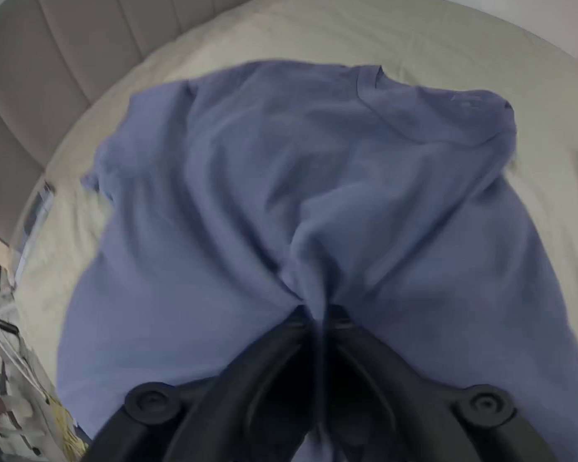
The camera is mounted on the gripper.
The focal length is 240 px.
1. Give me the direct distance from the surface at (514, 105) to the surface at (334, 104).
about 0.217 meters
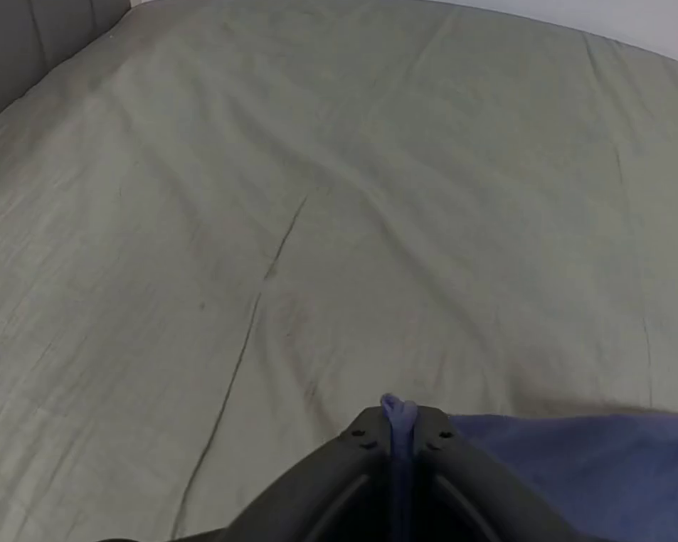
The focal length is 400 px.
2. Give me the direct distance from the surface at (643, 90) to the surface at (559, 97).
about 0.220 meters
